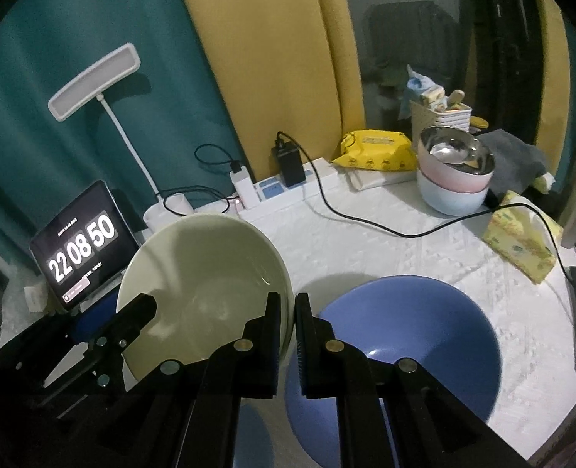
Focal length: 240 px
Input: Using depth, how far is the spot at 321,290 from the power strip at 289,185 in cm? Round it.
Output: 19 centimeters
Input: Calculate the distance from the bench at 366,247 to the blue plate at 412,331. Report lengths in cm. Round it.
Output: 14 centimeters
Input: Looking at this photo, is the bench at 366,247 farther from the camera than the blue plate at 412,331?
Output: Yep
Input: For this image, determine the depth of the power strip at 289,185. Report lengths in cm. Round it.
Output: 39 centimeters
